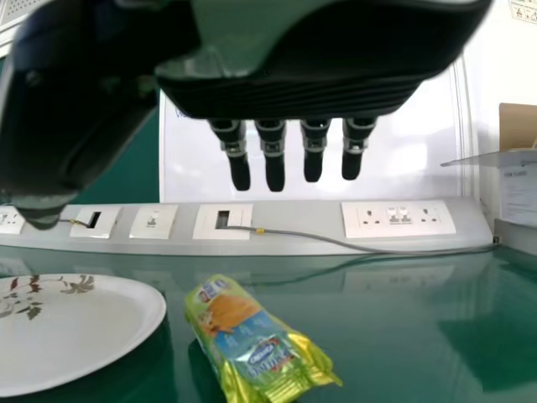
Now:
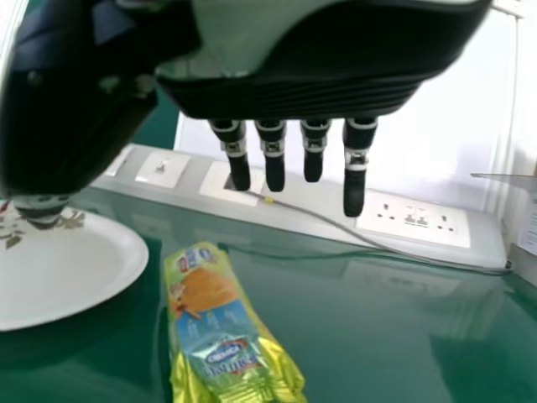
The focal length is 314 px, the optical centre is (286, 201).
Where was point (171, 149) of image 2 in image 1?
[158, 202]
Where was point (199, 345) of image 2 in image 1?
[240, 351]
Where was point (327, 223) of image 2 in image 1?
[319, 241]
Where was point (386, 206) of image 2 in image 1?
[369, 212]
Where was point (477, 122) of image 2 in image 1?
[435, 117]
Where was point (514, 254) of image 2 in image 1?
[499, 228]
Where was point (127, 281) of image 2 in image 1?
[154, 324]
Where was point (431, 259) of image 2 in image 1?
[422, 251]
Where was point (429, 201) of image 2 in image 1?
[408, 199]
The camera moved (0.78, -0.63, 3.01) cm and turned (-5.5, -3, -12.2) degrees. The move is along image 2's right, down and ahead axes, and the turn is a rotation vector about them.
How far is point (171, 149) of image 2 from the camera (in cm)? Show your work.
Match in image 1: (158, 202)
Lens distortion: too large to triangulate
Estimated depth ≈ 64.4 cm
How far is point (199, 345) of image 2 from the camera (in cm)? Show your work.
Match in image 1: (240, 351)
Lens distortion: too large to triangulate
Estimated depth ≈ 12.0 cm
